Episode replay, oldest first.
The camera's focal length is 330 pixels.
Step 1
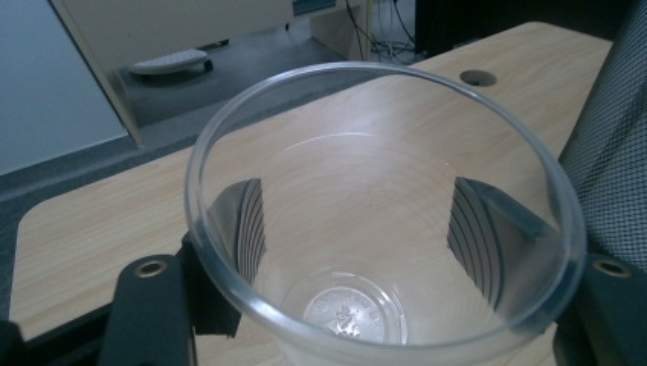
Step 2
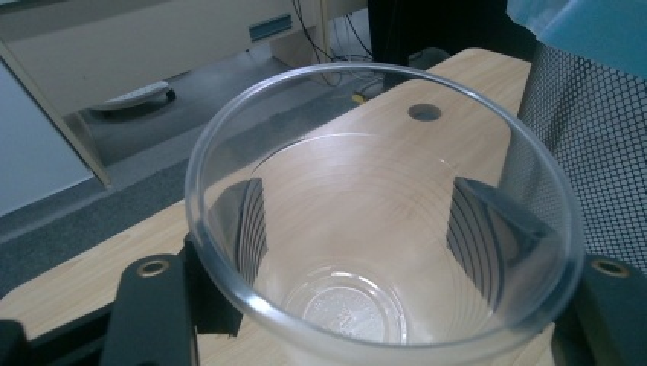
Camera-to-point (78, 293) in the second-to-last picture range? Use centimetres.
25.9 centimeters
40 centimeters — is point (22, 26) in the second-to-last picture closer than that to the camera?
no
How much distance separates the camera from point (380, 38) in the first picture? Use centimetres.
194.4 centimeters
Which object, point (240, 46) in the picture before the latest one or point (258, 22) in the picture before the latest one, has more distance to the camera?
point (240, 46) in the picture before the latest one
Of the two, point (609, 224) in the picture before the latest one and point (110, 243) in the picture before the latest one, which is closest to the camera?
point (609, 224) in the picture before the latest one
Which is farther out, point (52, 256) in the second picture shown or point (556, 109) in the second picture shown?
point (52, 256) in the second picture shown
